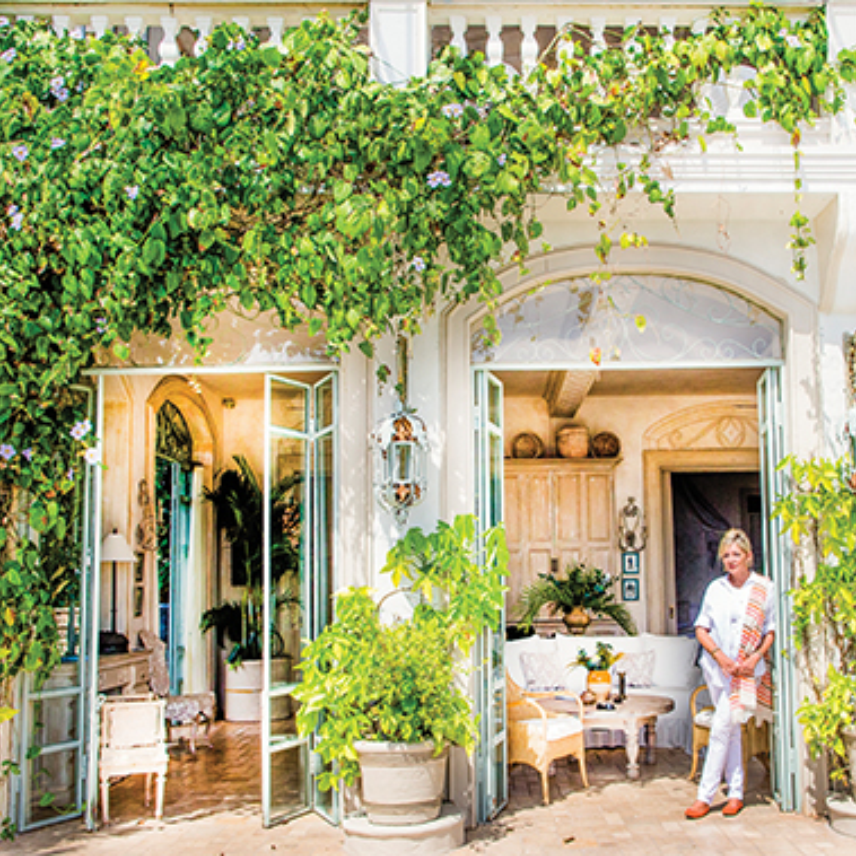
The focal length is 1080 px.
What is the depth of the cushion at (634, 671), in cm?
803.1
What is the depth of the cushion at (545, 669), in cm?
767.2
